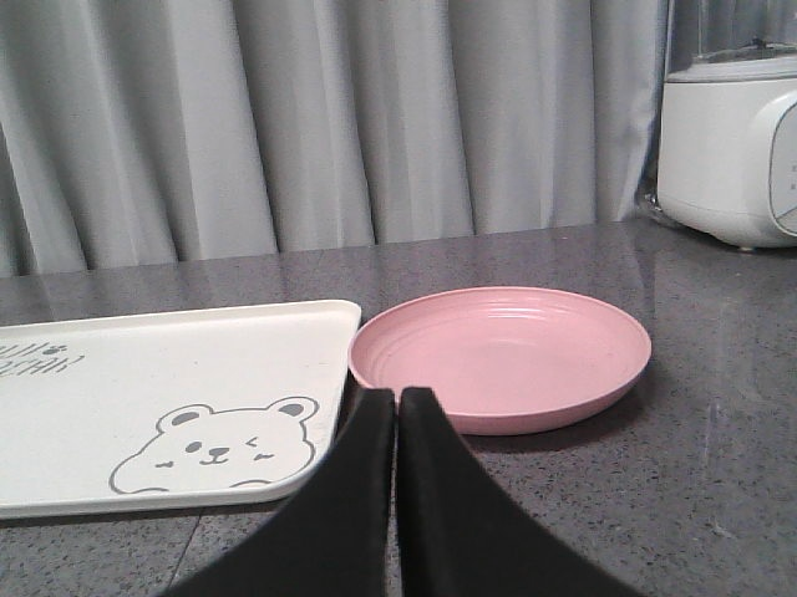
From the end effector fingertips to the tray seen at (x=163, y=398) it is 360 millimetres.
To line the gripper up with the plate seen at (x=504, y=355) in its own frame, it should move 79 millimetres right and 139 millimetres down.
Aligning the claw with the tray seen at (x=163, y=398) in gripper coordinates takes 162 millimetres left and 164 millimetres down.
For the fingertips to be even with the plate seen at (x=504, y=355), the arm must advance 292 millimetres.
